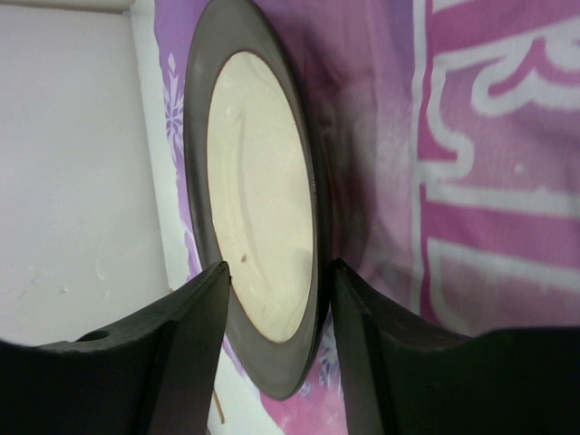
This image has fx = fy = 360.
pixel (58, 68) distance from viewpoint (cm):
58
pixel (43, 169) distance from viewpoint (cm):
59
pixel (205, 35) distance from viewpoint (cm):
22
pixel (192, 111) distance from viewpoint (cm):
27
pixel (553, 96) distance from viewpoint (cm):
8
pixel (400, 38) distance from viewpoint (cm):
12
